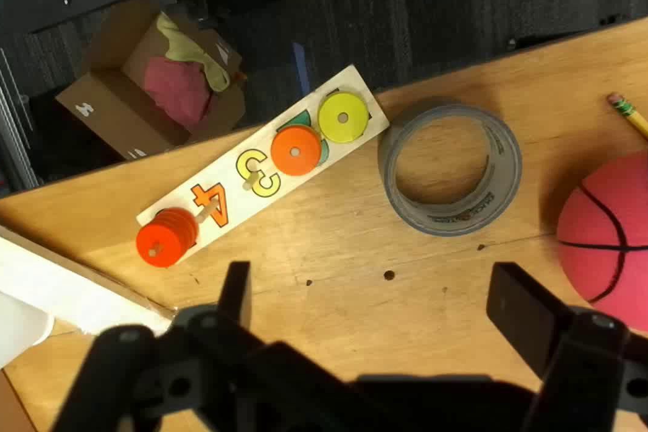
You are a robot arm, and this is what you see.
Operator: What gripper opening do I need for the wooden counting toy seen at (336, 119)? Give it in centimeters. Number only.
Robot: 5.3
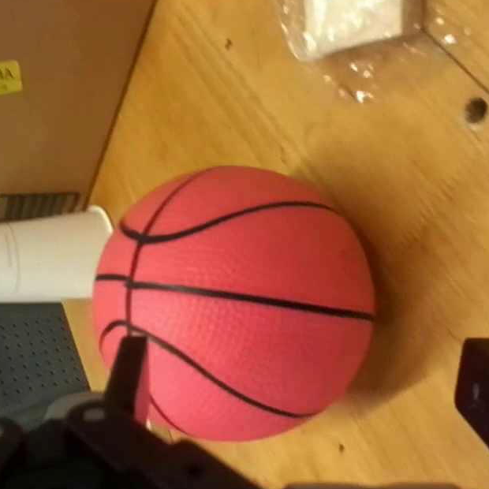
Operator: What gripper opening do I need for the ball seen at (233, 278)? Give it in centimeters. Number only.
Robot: 11.2
